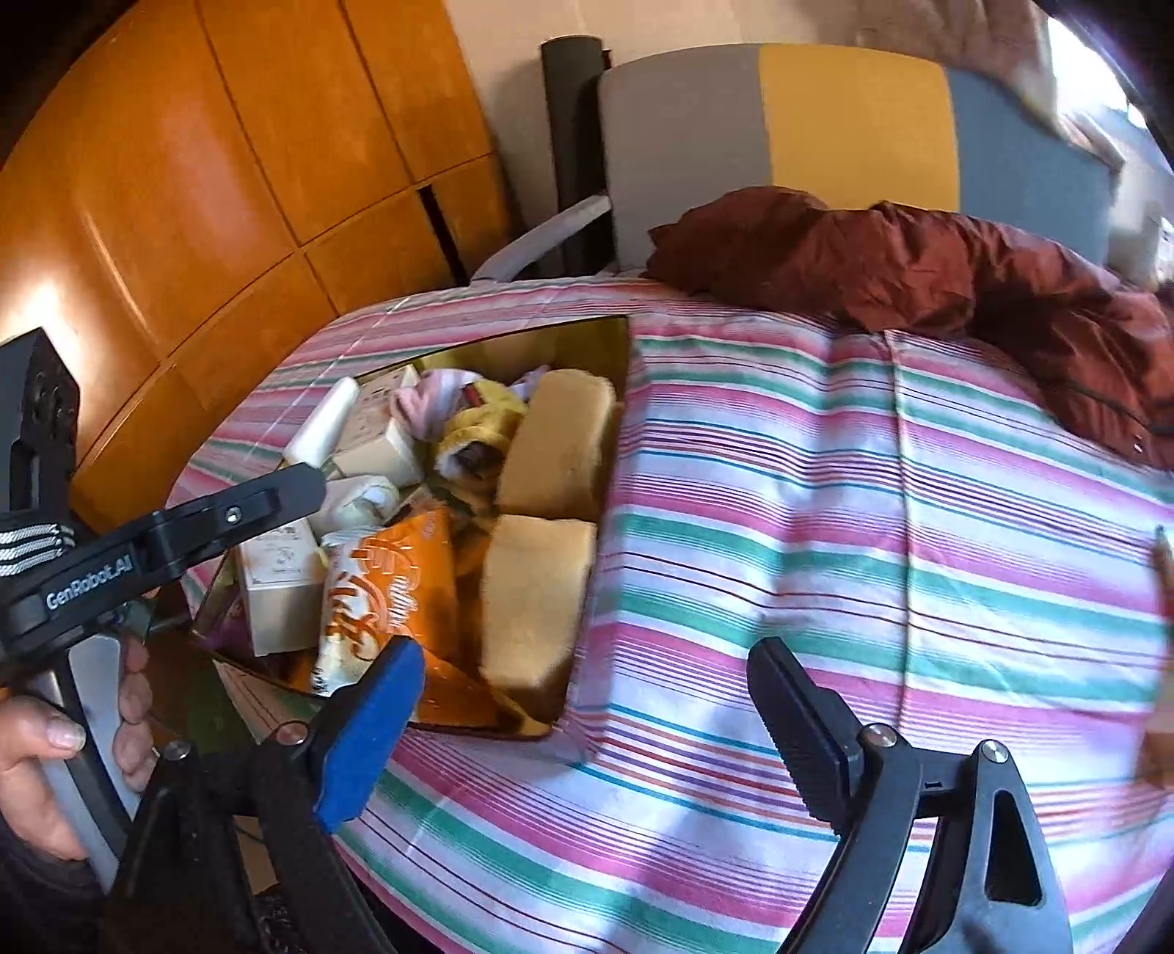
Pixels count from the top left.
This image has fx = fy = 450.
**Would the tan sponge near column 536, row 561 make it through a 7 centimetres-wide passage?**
Yep

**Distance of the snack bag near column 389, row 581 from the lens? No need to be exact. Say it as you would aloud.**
Eighteen centimetres

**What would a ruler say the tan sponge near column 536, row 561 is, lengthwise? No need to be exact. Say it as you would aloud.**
Six centimetres

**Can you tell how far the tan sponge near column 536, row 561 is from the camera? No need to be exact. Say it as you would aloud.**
Sixteen centimetres

